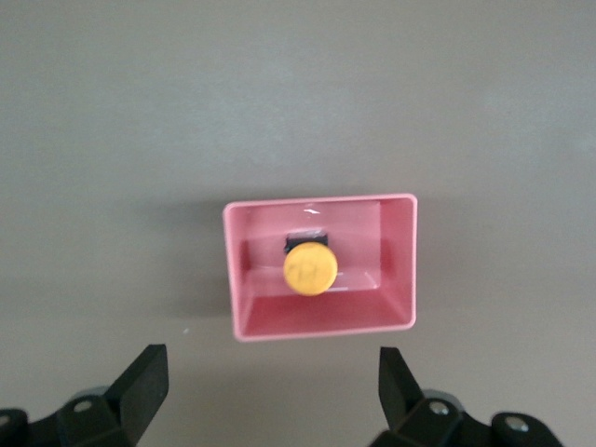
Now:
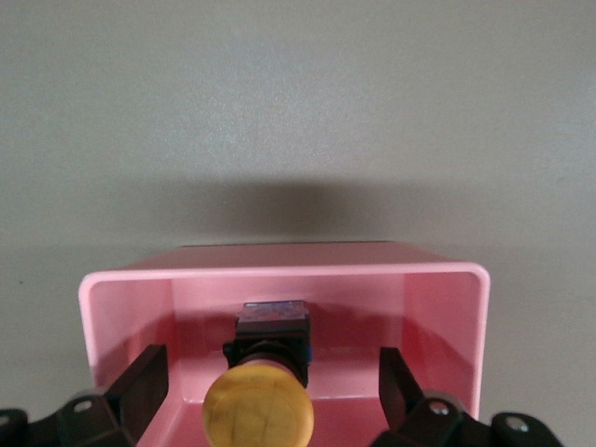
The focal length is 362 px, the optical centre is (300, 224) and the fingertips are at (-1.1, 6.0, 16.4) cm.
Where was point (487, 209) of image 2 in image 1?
[426, 174]
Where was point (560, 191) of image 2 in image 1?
[468, 163]
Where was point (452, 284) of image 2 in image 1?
[402, 209]
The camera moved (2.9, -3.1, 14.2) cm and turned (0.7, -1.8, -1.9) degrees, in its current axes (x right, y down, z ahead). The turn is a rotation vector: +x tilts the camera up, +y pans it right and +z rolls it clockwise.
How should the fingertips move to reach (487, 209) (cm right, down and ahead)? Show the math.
Match in image 1: (426, 174)
Lens distortion: small
With the camera's turn undone = (426, 174) rotated by (-0.7, 1.8, 1.9) degrees = (440, 182)
Shift in x = 440 - 487 = -47 px
Pixels from centre = 440 - 300 = 140 px
Depth = (focal length * move right - pixels from centre * move ahead) / shift = (362 * 2.9 - 140 * 14.2) / (-47) = (1049.8 - 1988) / (-47) = -938.2 / (-47) = 20.0 cm
Right of the camera = (x - centre x) * depth / focal length = (487 - 300) * 20.0 / 362 = 10.3 cm
Down from the camera = (y - centre y) * depth / focal length = (209 - 224) * 20.0 / 362 = -0.8 cm
Offset = (right, down, depth) - fingertips = (10.3, -0.8, 20.0) - (-1.1, 6.0, 16.4) = (11.4, -6.8, 3.6) cm
Is that point where the fingertips would close? no
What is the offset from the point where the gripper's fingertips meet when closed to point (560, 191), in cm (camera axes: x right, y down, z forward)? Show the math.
Match in image 1: (468, 163)
Lens distortion: small
With the camera's turn undone = (468, 163) rotated by (-0.7, 1.8, 1.9) degrees = (484, 173)
Shift in x = 484 - 560 = -76 px
Pixels from centre = 484 - 300 = 184 px
Depth = (focal length * move right - pixels from centre * move ahead) / shift = (362 * 2.9 - 184 * 14.2) / (-76) = (1049.8 - 2612.8) / (-76) = -1563 / (-76) = 20.6 cm
Right of the camera ≈ 15.0 cm
Down from the camera ≈ -1.9 cm
Offset = (right, down, depth) - fingertips = (15.0, -1.9, 20.6) - (-1.1, 6.0, 16.4) = (16.1, -7.9, 4.2) cm
Is that point where the fingertips would close? no
